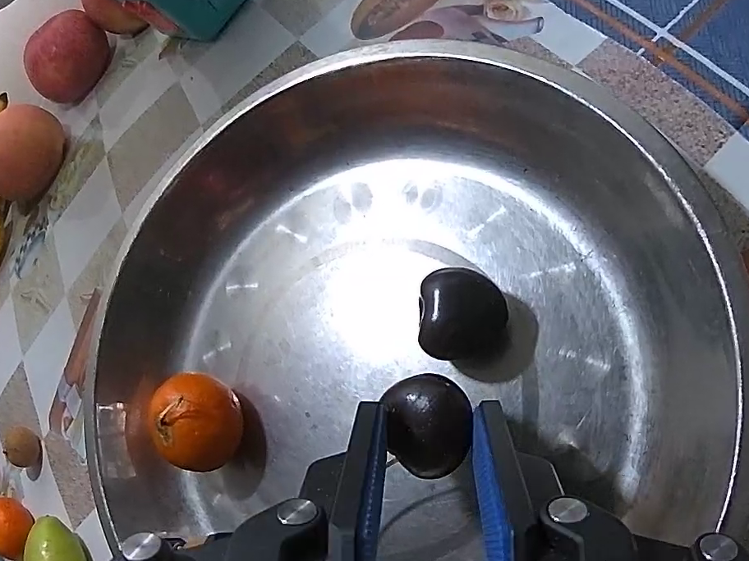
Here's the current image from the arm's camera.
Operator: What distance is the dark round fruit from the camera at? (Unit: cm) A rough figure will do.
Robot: 12 centimeters
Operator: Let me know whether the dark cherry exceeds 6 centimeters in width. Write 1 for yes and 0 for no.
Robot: 0
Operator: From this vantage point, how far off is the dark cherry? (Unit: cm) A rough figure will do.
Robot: 14 centimeters
